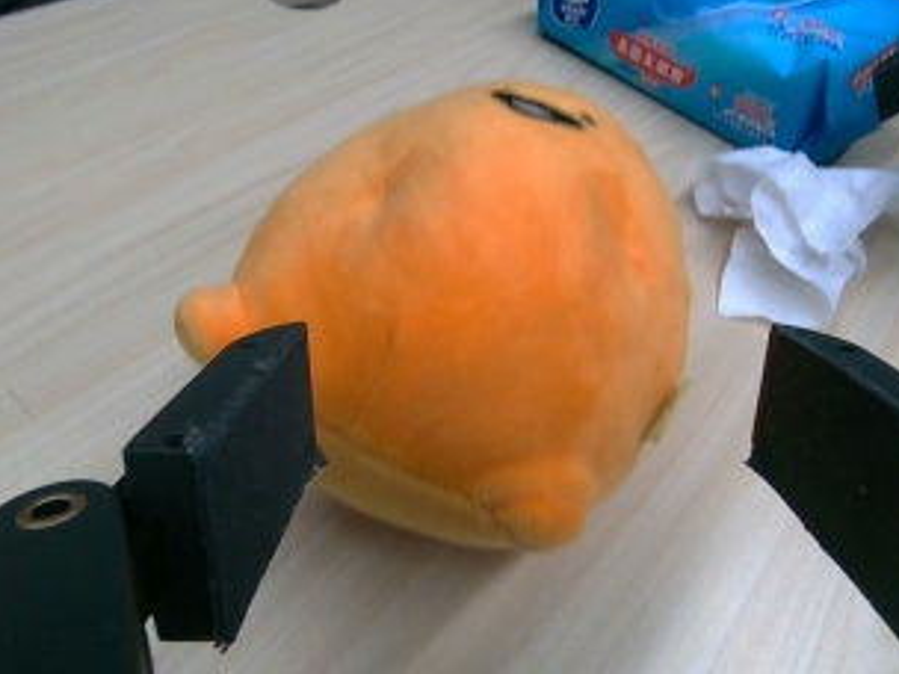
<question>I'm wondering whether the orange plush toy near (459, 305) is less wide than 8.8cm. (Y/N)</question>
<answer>N</answer>
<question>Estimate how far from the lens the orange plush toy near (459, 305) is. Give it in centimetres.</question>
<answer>13.5</answer>
